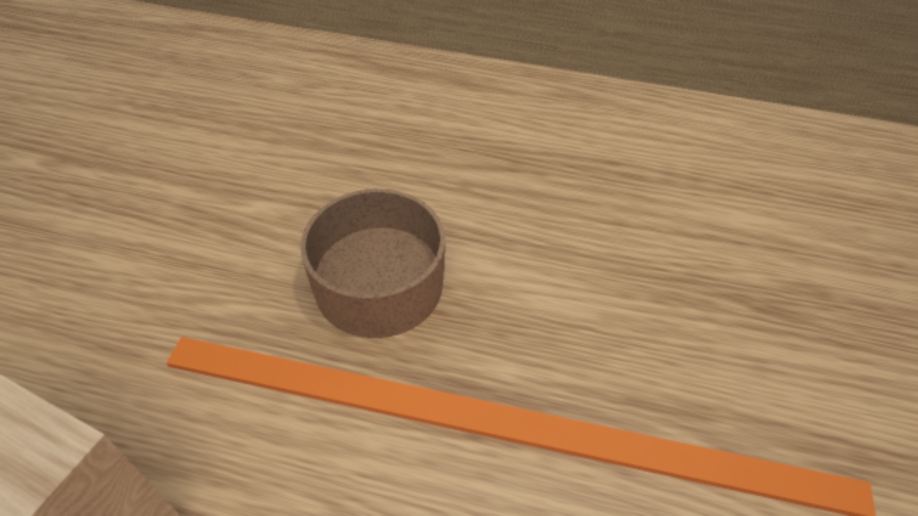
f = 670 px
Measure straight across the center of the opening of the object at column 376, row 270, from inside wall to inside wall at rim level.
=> 49 mm
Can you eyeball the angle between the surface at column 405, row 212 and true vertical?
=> 1°
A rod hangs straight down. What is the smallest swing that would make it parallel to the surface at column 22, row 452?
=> 90°
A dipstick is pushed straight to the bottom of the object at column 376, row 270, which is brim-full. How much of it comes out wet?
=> 20 mm
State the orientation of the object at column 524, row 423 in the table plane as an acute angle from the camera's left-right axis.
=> 13°
